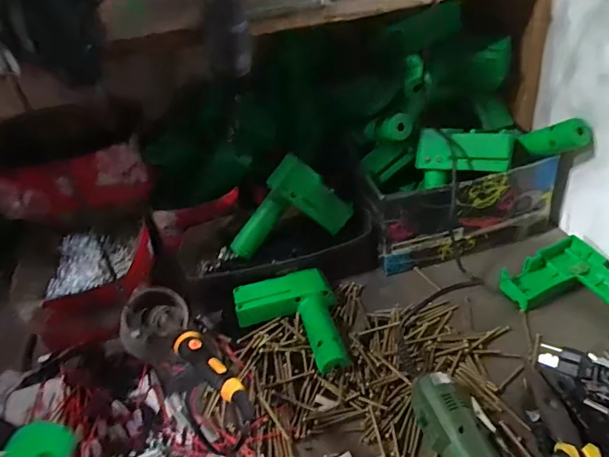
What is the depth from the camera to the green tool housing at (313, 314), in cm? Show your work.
Edge pixels: (296, 271), (322, 373)
Actual size across the line of sight ≈ 11.8 cm
Apparent size = √((322 - 296)² + (373 - 271)²) = 105 px
Focal length ≈ 450 px
Distance from the camera = focal length × actual size / apparent size = 450 × 11.8 / 105 = 50.6 cm
